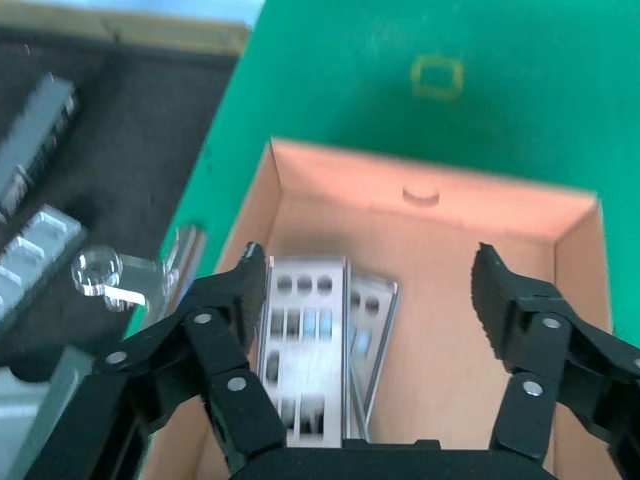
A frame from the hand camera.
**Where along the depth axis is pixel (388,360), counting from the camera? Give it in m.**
0.281 m

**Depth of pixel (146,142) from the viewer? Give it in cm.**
48.1 cm

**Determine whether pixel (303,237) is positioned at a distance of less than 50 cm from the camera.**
yep

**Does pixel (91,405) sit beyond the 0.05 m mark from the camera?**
yep

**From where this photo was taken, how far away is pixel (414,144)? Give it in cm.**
34.7 cm

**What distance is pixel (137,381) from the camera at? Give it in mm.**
99 mm

